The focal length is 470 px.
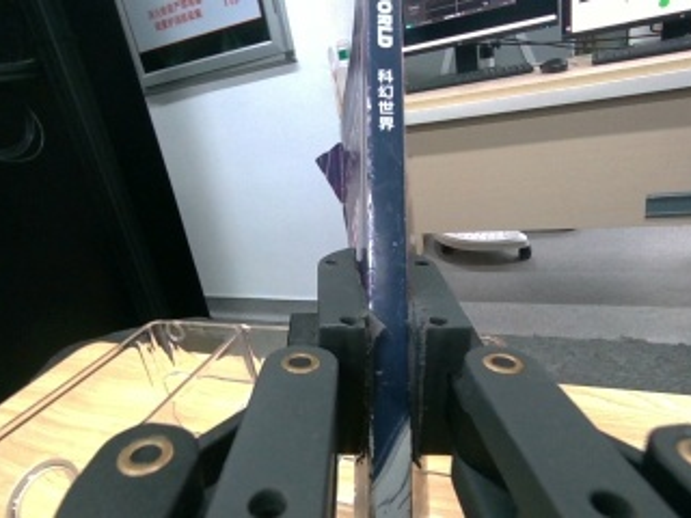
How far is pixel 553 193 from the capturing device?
1.32 metres

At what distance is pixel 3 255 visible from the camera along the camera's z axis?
135.3 cm

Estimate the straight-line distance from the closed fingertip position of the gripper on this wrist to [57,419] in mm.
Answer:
248

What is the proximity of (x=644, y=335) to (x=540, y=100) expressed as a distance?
72.0 centimetres

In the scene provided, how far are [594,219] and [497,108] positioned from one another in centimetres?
40.5

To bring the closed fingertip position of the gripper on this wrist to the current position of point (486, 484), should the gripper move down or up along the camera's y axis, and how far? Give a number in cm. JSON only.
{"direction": "down", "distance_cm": 2.6}

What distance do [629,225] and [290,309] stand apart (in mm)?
1191

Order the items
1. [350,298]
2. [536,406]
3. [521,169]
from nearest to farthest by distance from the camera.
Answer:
[536,406] < [350,298] < [521,169]

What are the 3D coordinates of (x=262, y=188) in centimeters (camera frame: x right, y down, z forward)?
(-30.2, -25.4, 169.1)

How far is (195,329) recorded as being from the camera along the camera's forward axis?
30.7 cm

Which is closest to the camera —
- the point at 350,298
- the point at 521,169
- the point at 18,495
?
the point at 350,298

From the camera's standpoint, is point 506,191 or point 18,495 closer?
point 18,495

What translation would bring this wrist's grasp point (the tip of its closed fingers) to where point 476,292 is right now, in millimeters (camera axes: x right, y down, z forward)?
(467, 115, 1606)

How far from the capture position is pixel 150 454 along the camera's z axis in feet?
0.18

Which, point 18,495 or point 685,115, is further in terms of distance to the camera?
point 685,115

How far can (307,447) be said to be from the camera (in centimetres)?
5.4

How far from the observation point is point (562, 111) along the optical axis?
1212mm

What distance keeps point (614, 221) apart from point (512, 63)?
720 millimetres

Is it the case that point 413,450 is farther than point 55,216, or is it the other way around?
point 55,216

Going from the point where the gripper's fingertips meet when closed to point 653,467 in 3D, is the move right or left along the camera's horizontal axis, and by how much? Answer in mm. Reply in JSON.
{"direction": "right", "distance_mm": 31}

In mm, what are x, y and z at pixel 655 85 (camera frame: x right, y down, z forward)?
(712, -400, 1093)

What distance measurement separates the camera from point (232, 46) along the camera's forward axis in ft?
4.87

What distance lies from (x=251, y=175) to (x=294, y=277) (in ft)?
1.39

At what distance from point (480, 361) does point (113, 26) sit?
70.98 inches

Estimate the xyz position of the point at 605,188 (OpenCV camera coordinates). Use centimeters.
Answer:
(68.8, -18.6, 125.8)

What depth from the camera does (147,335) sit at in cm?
31.4

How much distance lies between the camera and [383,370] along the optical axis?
82 millimetres
